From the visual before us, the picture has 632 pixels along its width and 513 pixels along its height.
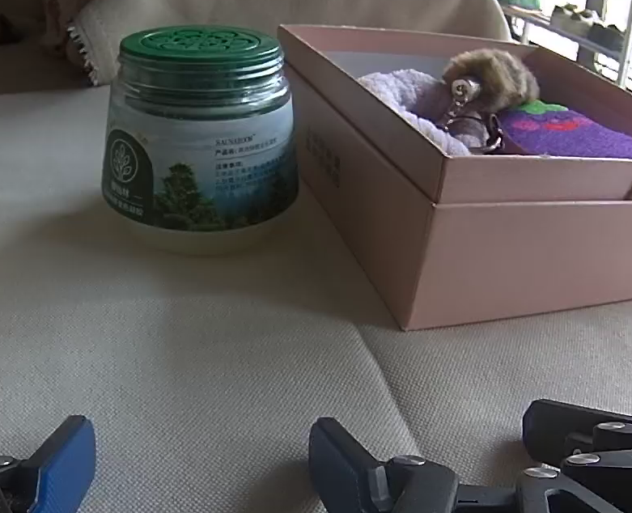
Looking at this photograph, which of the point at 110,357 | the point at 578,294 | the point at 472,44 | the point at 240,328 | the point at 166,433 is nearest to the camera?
the point at 166,433

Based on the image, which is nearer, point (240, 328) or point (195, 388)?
point (195, 388)

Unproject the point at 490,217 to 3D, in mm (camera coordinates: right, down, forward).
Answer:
(60, -14, 203)

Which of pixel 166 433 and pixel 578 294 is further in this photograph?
pixel 578 294

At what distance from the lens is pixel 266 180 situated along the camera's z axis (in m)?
0.236

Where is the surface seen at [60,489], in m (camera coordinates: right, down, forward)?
(-0.047, 0.044, 0.102)

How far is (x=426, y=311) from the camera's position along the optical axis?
21.7 cm

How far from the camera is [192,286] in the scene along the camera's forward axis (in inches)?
9.00

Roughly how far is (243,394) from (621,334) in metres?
0.164

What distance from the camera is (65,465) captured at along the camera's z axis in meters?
0.108

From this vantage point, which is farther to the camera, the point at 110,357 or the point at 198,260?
the point at 198,260

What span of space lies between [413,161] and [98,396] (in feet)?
0.425

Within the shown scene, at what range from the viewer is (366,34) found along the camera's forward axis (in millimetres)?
358

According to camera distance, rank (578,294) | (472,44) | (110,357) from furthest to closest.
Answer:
(472,44)
(578,294)
(110,357)

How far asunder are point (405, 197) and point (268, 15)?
0.886ft

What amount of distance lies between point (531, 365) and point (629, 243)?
75mm

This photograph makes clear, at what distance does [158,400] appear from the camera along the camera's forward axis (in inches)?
7.00

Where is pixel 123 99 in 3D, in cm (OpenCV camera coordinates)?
(-7.3, -6.2, 22.2)

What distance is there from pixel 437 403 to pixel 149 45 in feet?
0.559

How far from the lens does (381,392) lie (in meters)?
0.193

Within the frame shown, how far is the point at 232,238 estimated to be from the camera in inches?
9.37

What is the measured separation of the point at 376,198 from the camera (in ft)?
0.759
